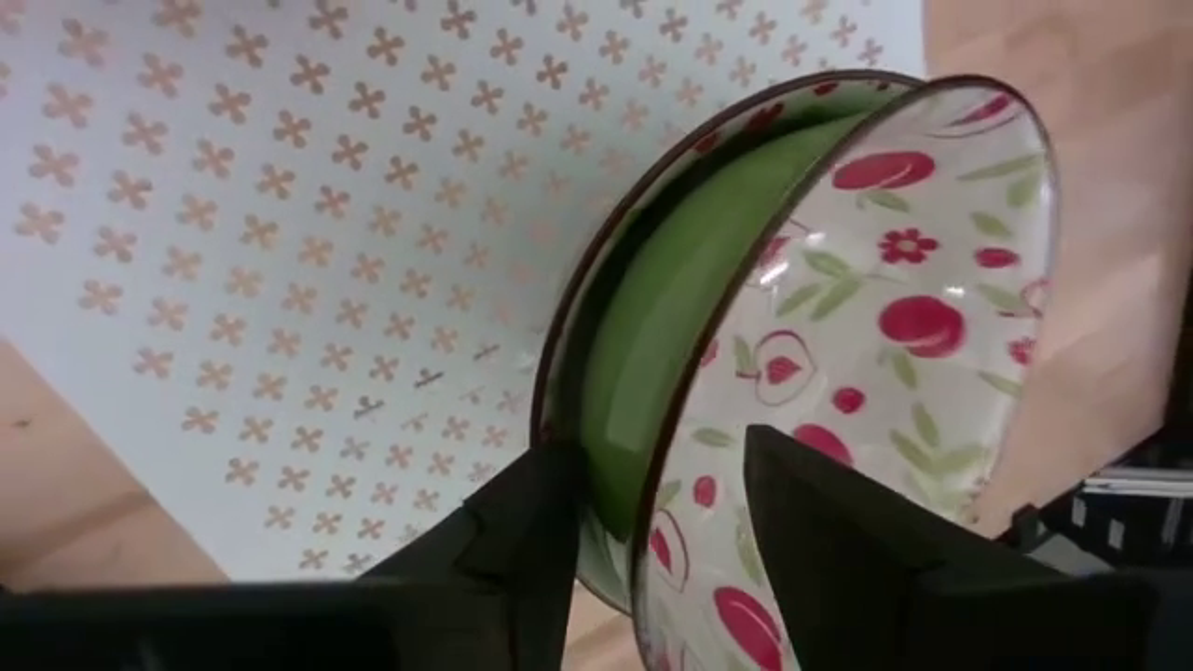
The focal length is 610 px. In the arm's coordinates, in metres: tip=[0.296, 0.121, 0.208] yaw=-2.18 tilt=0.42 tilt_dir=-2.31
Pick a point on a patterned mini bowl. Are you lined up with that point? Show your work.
Patterned mini bowl: at (877, 261)
Spot straight below the gripper: (547, 330)
Gap right in the image ≈ 0.069 m
Gap up in the image ≈ 0.022 m
Image right, in the arm's axes = (cos(yaw), sin(yaw)) = (cos(-2.18), sin(-2.18)) = (-0.572, -0.820)
Image up, in the arm's axes = (-sin(yaw), cos(yaw)) = (0.820, -0.572)
Move = gap right × image right + gap up × image up = 0.069 × (-0.572, -0.820) + 0.022 × (0.820, -0.572) = (-0.021, -0.069) m
Target = tip + move = (0.296, 0.121) + (-0.021, -0.069) = (0.275, 0.052) m
Distance to move = √((-0.021)² + (-0.069)²) = 0.072 m
Lined up (within 0.02 m)? 0.072 ≥ 0.02, so no
